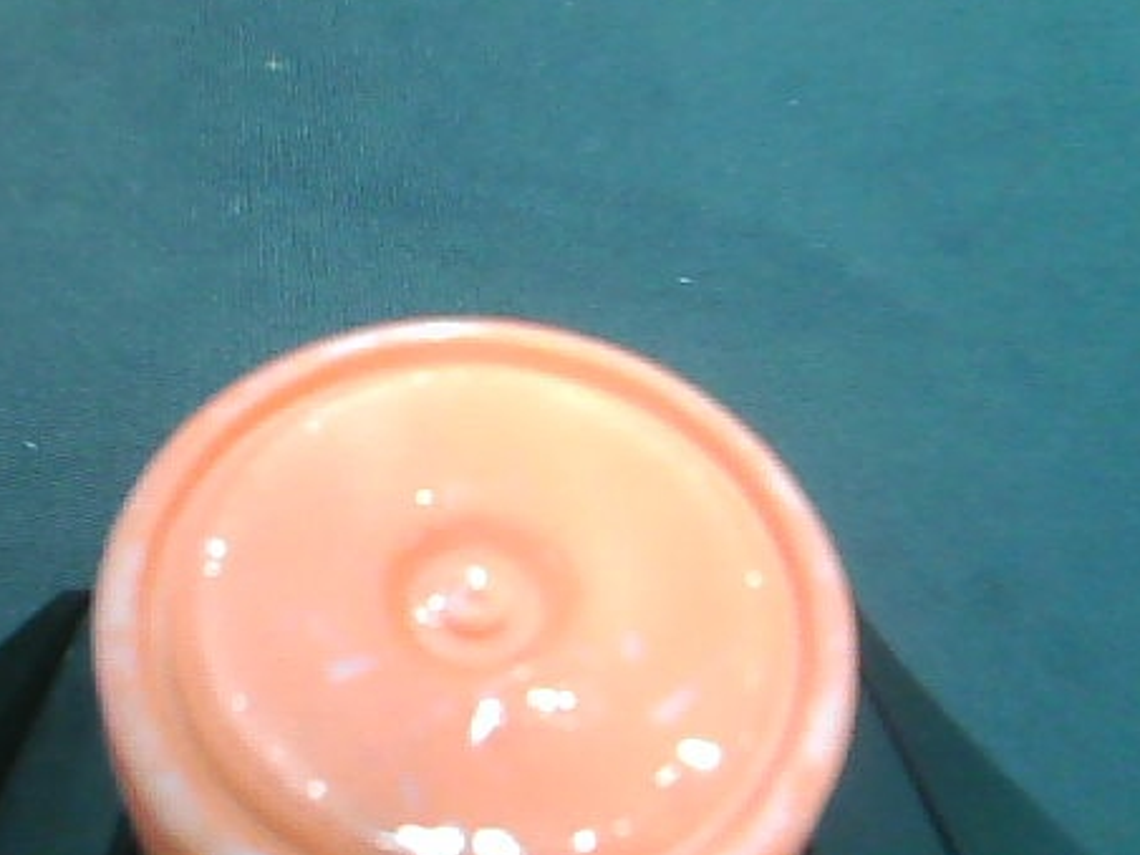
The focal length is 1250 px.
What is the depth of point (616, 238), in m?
0.44
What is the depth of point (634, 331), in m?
0.41
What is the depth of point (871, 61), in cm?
51.4
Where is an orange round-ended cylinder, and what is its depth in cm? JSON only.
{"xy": [477, 634], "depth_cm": 8.0}
